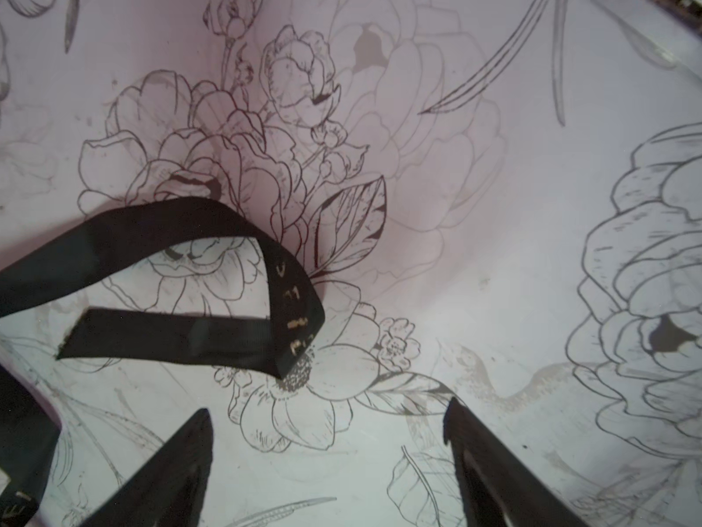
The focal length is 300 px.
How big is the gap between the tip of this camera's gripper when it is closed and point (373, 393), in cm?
5.1

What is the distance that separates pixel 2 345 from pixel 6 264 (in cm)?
4.8

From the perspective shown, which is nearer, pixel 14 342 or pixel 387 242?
pixel 387 242

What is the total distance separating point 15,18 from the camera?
0.11 m

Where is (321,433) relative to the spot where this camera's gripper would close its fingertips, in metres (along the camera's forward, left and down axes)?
(0.055, 0.007, 0.032)

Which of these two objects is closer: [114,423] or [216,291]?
[216,291]

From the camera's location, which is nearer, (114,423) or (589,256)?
(589,256)

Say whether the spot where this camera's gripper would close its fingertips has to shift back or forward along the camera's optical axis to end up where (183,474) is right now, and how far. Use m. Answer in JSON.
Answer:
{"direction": "back", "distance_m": 0.021}

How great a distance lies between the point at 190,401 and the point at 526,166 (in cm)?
18.3

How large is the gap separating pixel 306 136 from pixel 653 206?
0.13 m

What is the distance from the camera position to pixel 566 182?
11.3cm

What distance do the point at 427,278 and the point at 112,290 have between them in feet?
0.48

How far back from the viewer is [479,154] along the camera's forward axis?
112mm

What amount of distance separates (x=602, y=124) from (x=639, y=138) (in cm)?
1.3

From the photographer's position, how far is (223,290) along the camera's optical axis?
0.435 feet

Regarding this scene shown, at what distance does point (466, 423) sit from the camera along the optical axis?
8.8cm

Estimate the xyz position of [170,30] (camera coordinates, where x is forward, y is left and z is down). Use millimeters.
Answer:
(105, 68, -82)

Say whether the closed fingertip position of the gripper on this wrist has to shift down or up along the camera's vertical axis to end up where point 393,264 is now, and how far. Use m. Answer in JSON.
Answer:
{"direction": "up", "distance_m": 0.048}

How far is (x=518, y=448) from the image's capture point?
0.14 metres

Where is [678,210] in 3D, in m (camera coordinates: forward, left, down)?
(0.113, -0.115, -0.018)

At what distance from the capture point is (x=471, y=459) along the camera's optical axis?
0.275 ft

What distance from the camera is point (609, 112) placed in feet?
0.35

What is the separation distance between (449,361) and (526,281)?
1.74 inches

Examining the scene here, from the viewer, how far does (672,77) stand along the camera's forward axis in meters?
0.10

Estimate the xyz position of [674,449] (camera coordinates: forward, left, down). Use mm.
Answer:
(139, -138, 74)
